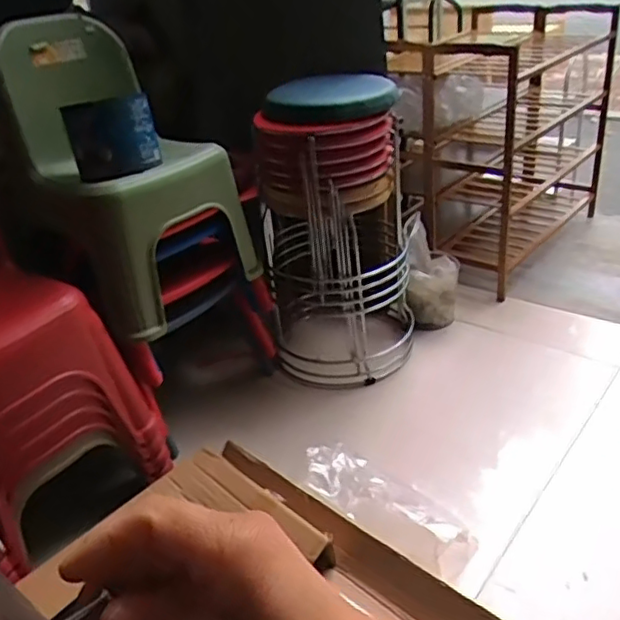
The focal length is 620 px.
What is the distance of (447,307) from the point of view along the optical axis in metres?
1.677

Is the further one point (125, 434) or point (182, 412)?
point (182, 412)

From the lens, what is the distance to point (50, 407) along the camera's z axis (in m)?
1.021

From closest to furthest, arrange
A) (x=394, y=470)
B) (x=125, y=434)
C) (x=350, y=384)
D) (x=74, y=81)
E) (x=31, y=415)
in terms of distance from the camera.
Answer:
1. (x=31, y=415)
2. (x=125, y=434)
3. (x=74, y=81)
4. (x=350, y=384)
5. (x=394, y=470)

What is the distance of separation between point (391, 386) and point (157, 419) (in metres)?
0.621

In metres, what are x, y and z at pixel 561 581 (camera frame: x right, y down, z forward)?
(0.405, 0.437, 1.003)

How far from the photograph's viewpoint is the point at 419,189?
1.804m

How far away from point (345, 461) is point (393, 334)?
1.822ft

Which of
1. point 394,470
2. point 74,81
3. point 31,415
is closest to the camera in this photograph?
point 31,415

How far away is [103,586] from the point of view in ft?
0.811

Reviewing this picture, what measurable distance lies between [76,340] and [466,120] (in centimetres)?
128.8

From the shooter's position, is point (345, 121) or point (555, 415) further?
point (555, 415)

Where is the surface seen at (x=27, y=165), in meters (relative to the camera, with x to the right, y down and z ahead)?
(-0.542, -0.277, 1.196)

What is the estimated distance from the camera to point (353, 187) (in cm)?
133.0

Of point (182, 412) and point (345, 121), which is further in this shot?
point (182, 412)

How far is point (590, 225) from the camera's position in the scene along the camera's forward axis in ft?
6.990

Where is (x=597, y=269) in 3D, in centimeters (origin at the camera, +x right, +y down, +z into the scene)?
(87.3, -12.3, 189.4)

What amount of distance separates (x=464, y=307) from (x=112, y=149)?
1082 mm

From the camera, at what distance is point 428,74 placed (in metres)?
1.607

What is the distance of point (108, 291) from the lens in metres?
1.170

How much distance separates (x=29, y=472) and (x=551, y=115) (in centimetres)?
169.5

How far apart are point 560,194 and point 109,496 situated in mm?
1698

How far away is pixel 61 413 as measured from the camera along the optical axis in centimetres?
104.1
